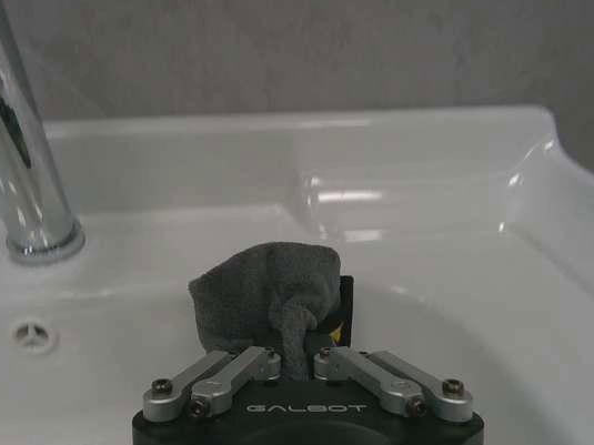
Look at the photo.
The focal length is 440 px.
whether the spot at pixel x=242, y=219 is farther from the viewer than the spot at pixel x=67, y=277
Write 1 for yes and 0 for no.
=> 1
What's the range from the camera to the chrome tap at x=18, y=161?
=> Close to 24.0 centimeters.
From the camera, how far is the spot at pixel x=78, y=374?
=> Maybe 26.6 centimeters.
